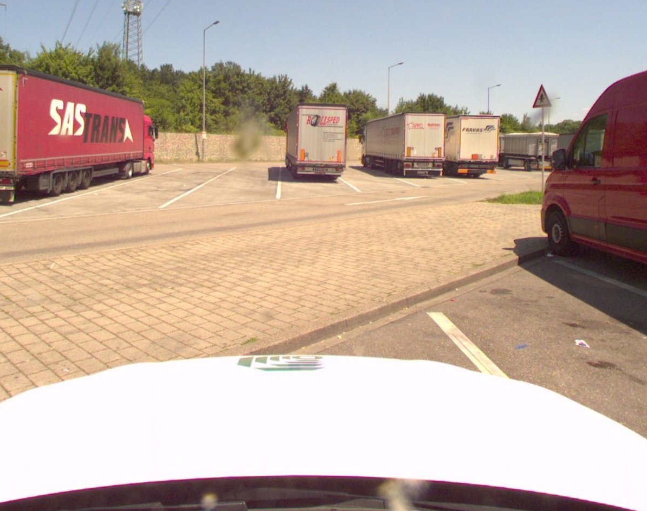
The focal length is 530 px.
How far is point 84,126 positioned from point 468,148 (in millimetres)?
23223

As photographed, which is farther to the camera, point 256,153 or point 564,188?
point 256,153

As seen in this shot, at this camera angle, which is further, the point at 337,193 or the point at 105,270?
the point at 337,193

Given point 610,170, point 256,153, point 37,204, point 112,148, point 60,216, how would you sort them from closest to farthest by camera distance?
point 610,170 < point 60,216 < point 37,204 < point 112,148 < point 256,153

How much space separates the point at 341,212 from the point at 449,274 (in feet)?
24.3

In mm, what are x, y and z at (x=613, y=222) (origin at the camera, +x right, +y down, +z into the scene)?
(3520, -437, 6885)

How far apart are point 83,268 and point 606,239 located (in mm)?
6624

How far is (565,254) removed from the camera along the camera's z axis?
8.55 metres

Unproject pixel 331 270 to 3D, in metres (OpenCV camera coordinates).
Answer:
(0.06, 0.16, 6.61)

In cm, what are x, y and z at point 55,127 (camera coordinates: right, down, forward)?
(-896, -412, 1626)

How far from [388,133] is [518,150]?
18441 millimetres

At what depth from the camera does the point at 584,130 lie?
7603 millimetres

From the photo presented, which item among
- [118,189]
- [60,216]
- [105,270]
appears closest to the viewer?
[105,270]

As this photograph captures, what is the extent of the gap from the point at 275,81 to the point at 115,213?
47.7 meters

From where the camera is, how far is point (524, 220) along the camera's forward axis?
38.6 ft

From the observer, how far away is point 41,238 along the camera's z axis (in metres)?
9.49

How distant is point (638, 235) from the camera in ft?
21.2

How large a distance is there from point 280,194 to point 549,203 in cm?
1298

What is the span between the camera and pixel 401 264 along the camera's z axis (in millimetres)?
7226

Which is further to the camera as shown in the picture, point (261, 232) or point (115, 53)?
point (115, 53)

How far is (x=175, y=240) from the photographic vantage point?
27.0ft

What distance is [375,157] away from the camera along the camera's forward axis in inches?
1677

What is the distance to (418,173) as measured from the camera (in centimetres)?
3257
